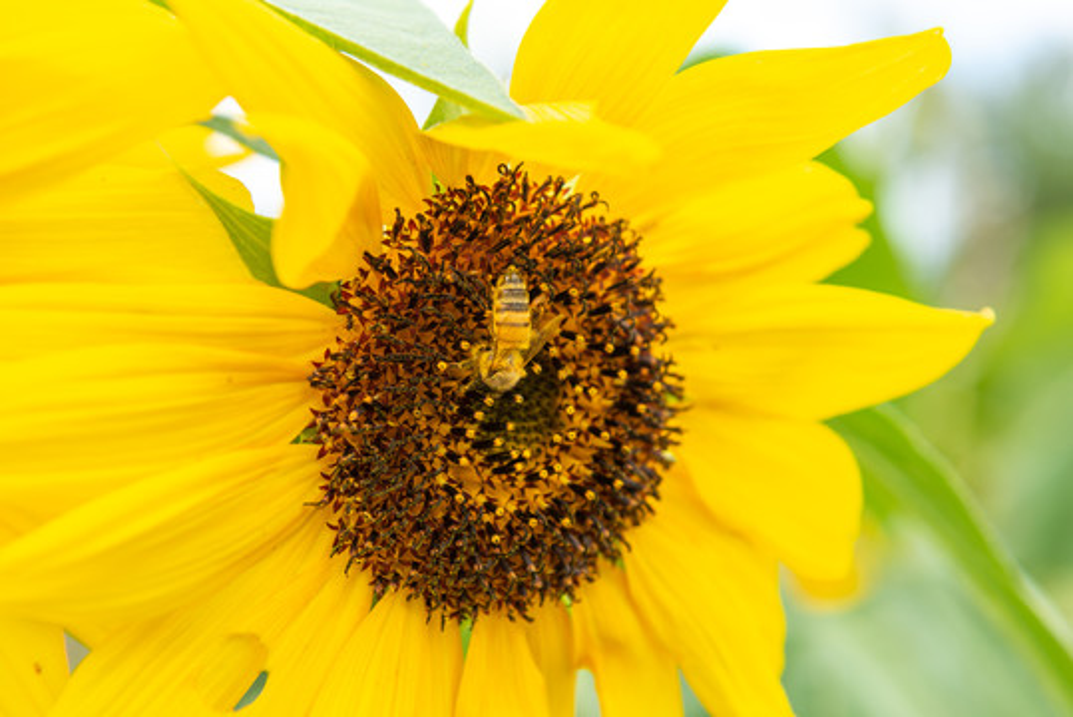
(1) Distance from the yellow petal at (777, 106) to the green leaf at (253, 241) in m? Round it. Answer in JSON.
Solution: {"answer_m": 0.06}
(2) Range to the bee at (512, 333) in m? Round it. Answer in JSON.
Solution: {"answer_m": 0.20}
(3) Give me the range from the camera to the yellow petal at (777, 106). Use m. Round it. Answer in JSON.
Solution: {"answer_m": 0.20}
